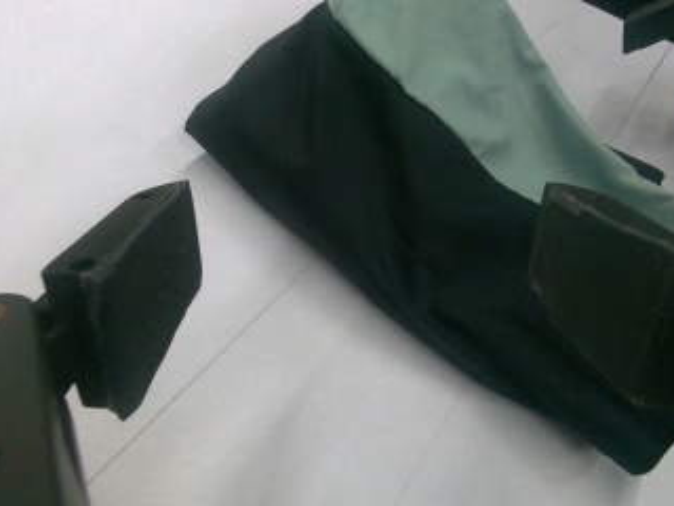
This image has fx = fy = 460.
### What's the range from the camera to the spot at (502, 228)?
about 8in

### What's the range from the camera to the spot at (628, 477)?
about 8in

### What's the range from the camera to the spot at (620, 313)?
about 3in

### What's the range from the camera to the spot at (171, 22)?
about 12in

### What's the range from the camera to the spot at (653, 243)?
about 3in

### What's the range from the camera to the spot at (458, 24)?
about 8in

